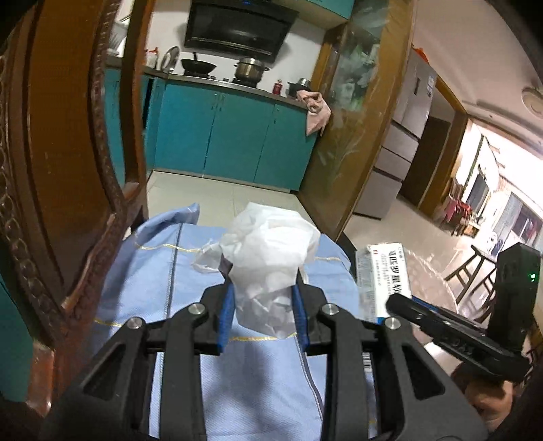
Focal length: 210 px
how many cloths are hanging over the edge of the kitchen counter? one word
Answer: one
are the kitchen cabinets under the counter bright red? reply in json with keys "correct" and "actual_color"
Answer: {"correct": false, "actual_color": "teal"}
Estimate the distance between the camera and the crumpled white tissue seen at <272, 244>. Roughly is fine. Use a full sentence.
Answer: The z-distance from the camera to the crumpled white tissue seen at <272, 244> is 11 cm.
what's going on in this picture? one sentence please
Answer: a black gripper is holding a crumpled, see-through whitish plastic piece above a cloth-covered table, with a kitchen in the background and a hand with another black device on the right.
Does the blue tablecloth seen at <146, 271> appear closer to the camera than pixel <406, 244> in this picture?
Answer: yes
